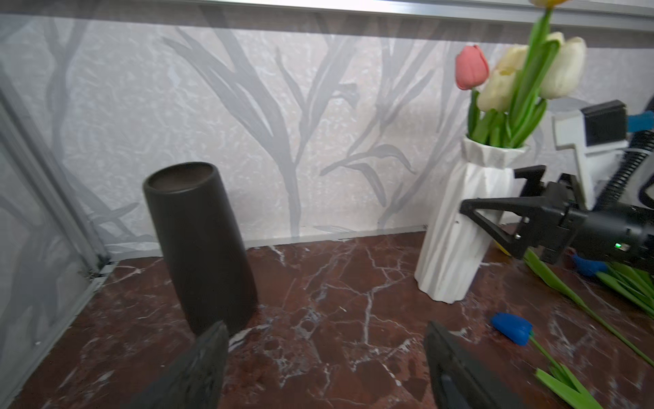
Counting items across the picture from one side, which side, right or left, should you count from for the white ribbed vase near (455, 246) to be counted before the black vase near (191, 213)? -> right
If the white ribbed vase near (455, 246) is struck on the side facing away from the black vase near (191, 213), which way does it get knocked from the camera's view, left or right? -> left
